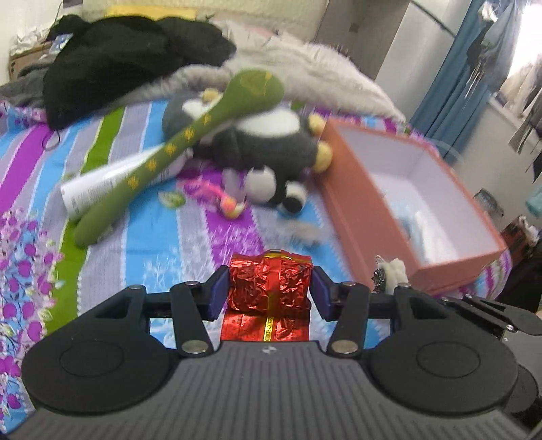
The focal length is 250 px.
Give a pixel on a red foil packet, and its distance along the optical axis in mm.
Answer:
[269,288], 143 mm

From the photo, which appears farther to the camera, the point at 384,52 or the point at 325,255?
the point at 384,52

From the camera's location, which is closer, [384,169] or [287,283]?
[287,283]

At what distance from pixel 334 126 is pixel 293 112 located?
9.5 centimetres

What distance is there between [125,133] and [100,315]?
489 millimetres

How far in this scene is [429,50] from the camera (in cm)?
154.8

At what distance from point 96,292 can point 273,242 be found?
256 mm

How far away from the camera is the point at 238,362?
0.054 meters

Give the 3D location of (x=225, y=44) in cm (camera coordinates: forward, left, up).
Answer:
(78.4, 16.9, 62.4)

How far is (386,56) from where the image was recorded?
1561mm

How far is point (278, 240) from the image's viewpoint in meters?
0.377

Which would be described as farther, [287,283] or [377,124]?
[377,124]

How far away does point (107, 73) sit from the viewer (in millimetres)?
411

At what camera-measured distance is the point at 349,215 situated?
1.274ft

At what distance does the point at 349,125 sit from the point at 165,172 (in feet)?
1.189

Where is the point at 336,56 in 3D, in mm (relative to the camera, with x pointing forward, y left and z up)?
(1210, -372, 888)

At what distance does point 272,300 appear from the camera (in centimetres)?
14.2

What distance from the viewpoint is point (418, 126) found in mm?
2153
